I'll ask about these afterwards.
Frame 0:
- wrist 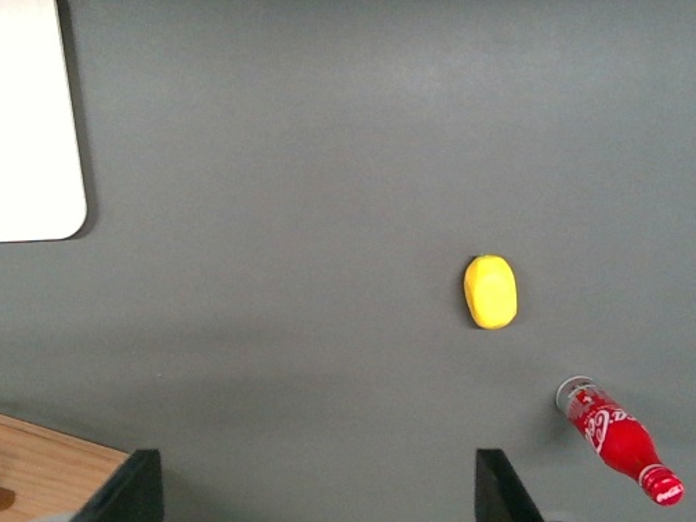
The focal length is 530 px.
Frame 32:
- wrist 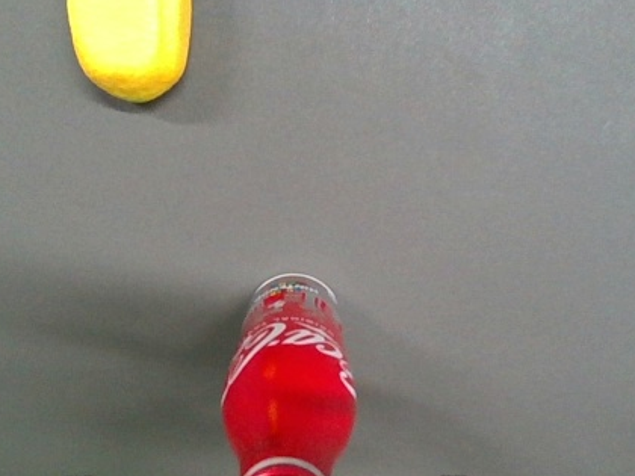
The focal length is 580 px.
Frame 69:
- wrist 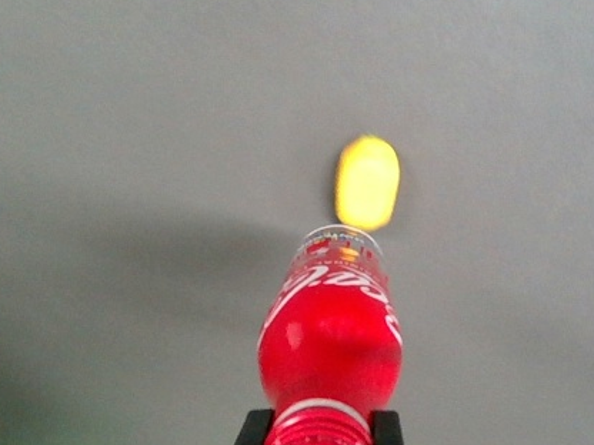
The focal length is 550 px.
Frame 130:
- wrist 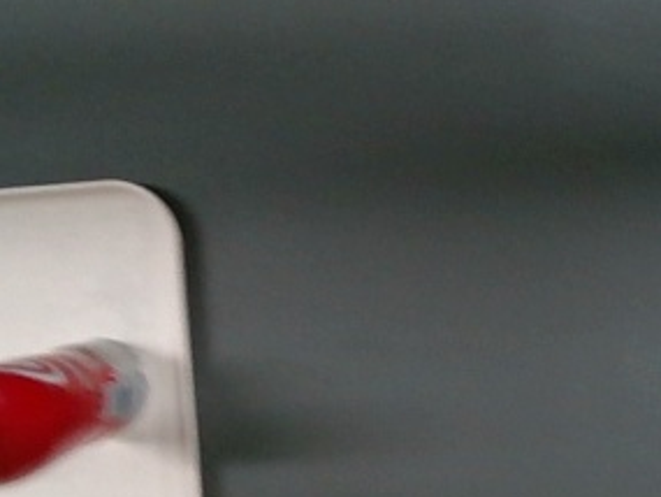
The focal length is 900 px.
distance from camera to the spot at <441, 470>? 463 millimeters
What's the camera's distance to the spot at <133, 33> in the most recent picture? 487 millimeters
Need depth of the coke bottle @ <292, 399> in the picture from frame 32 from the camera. 180 millimeters
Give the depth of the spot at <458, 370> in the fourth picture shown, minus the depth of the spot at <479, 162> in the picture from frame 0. -103 millimeters
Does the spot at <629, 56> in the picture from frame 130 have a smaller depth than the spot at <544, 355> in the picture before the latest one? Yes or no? yes
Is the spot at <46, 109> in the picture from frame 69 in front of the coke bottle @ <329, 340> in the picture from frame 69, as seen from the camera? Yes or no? no
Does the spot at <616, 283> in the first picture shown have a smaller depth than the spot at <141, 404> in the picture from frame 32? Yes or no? no
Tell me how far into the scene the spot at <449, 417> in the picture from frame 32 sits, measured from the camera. 339 millimeters
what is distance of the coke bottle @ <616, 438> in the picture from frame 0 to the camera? 486 millimeters
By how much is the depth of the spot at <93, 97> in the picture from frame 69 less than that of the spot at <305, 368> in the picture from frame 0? 116 millimeters
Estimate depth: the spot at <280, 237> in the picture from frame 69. 509 millimeters
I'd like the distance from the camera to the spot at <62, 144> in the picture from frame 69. 500 millimeters
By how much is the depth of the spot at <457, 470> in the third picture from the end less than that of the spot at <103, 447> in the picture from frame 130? 140 millimeters
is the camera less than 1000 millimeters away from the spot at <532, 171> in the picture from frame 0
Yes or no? yes
